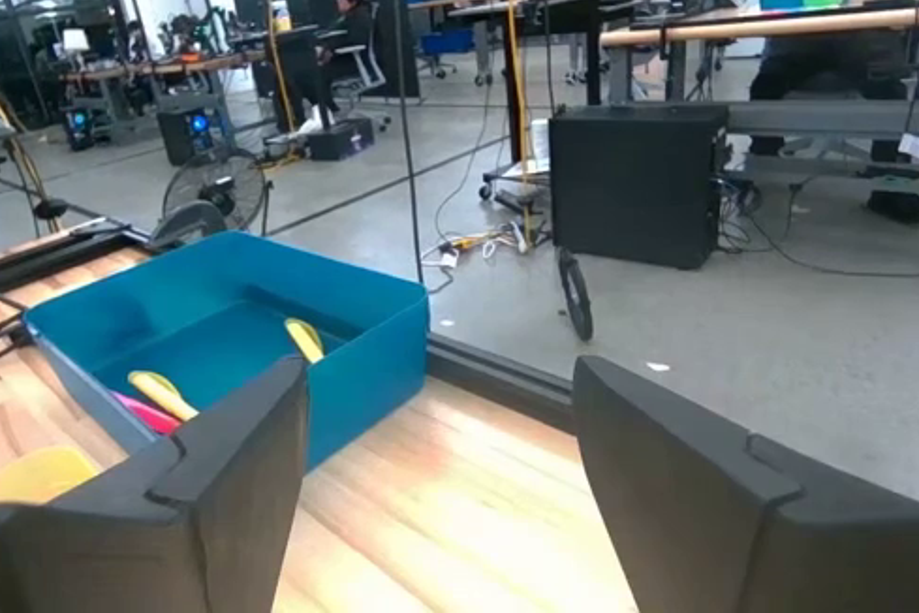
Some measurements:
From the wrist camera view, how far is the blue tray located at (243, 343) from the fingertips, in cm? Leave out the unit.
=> 41.5
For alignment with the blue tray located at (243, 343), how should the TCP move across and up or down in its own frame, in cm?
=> left: 13.0; down: 17.0
